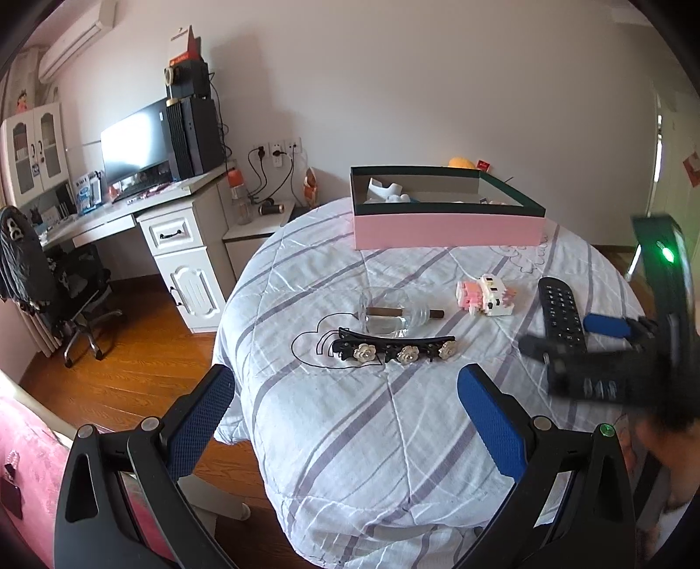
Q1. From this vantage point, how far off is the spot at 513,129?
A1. 116.2 cm.

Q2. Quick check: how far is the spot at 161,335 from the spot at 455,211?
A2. 149.9 cm.

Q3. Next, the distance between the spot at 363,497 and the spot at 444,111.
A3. 156.2 cm.

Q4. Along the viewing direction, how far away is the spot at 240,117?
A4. 111.6 cm.

